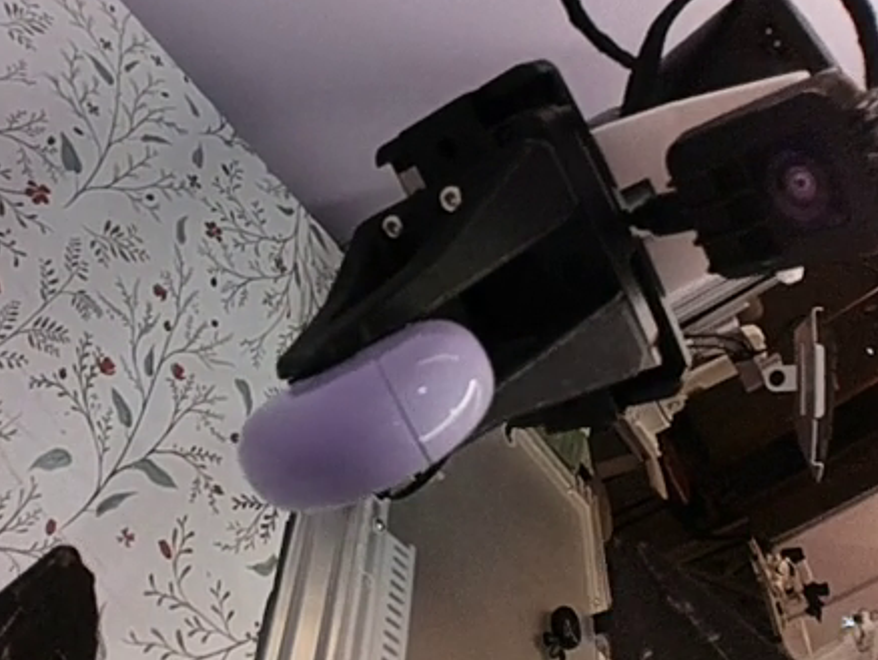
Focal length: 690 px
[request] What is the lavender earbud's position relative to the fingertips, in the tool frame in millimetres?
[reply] You'd move 0 mm right, 18 mm up and 17 mm forward.
